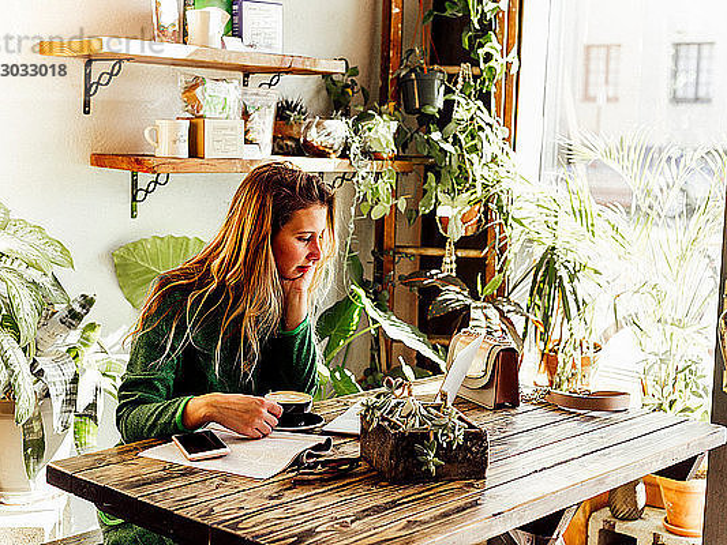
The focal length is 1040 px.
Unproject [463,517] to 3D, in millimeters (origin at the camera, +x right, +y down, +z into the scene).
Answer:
(170, 418, 1768)

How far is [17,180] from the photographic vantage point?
3.02 metres

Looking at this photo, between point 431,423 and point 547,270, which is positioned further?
point 547,270

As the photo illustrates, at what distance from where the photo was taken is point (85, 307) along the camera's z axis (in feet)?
9.43

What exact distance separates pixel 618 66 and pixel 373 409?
211 cm

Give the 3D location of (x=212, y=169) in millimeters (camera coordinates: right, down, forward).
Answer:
(-459, -312, 3146)

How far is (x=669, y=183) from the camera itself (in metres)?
3.48

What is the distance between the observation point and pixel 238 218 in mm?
2365

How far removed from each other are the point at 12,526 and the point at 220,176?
4.54 ft

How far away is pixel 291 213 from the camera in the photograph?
237 centimetres

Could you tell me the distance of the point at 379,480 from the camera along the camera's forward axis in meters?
1.96

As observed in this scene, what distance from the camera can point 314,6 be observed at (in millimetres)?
3729

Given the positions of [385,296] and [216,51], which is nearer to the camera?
[216,51]

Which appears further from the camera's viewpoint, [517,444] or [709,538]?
[709,538]

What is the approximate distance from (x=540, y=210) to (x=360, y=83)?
88cm

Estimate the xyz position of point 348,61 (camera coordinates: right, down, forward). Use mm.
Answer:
(-56, -792, 3895)

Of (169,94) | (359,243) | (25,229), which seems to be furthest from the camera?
(359,243)

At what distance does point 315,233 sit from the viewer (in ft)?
7.86

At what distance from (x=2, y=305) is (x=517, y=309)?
166 centimetres

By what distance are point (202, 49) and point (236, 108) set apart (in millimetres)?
234

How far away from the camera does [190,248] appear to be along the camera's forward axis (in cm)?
334

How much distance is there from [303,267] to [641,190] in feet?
5.11

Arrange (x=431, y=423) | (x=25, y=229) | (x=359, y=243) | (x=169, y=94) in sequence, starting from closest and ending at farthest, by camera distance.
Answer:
1. (x=431, y=423)
2. (x=25, y=229)
3. (x=169, y=94)
4. (x=359, y=243)
